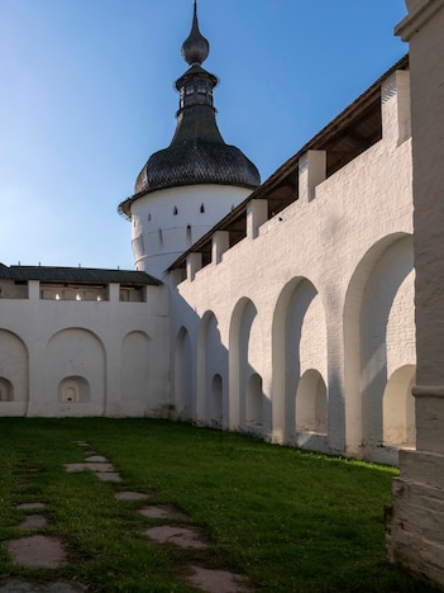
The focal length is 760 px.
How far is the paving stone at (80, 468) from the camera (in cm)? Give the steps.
Endpoints: (65, 468), (91, 466)
Physical size ≈ 36.1 cm
Apparent size = √((91 - 65)² + (468 - 466)²) = 26 px
Distance from the camera = focal length × physical size / apparent size = 760 × 36.1 / 26 = 1055.2 cm
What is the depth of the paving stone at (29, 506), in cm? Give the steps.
Endpoints: (17, 508), (45, 506)
Physical size ≈ 25.8 cm
Apparent size = √((45 - 17)² + (508 - 506)²) = 28 px
Distance from the camera = focal length × physical size / apparent size = 760 × 25.8 / 28 = 700.3 cm
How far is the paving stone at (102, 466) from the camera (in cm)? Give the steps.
Endpoints: (87, 464), (112, 464)
Physical size ≈ 34.3 cm
Apparent size = 112 - 87 = 25 px
Distance from the camera = focal length × physical size / apparent size = 760 × 34.3 / 25 = 1042.7 cm
